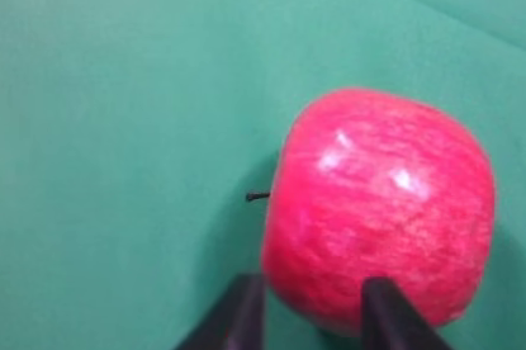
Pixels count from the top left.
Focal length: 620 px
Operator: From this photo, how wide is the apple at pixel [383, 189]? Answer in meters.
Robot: 0.065 m
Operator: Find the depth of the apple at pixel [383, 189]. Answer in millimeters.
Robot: 171 mm
